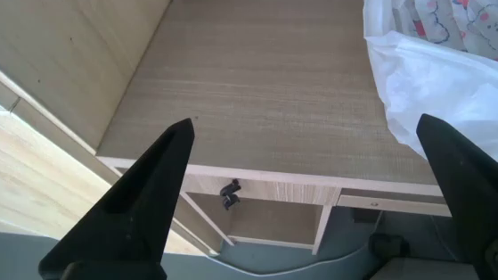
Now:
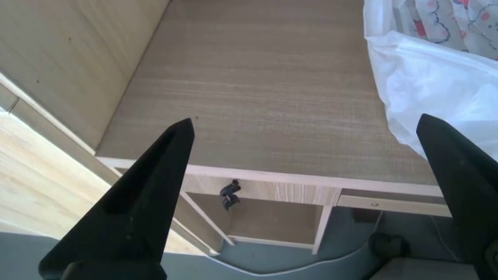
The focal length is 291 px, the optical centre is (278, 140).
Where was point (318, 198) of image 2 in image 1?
[318, 198]
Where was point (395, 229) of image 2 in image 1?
[394, 229]
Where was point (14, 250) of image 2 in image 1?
[14, 250]
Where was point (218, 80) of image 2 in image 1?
[218, 80]
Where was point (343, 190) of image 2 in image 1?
[343, 190]
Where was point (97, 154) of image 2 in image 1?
[98, 154]
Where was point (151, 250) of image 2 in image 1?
on the gripper
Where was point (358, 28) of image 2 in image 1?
[358, 28]
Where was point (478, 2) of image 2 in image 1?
[478, 2]
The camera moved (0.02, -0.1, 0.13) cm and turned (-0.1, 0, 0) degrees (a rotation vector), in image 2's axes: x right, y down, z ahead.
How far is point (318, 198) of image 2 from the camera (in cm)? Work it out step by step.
Same point in image 1: (318, 198)
Lens distortion: small
With the camera's turn undone = (318, 198) rotated by (0.1, 0, 0) degrees = (318, 197)
Shift in y = 197 - 198 = -1 px, too small to triangulate
Depth by eye: about 46.3 cm
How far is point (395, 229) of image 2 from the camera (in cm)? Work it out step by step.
Same point in image 1: (394, 229)
Lens distortion: small
With the camera's turn undone = (394, 229) rotated by (0.1, 0, 0) degrees = (394, 228)
Shift in x = 394 - 395 = -1 px, too small to triangulate
Depth by eye: about 101.4 cm
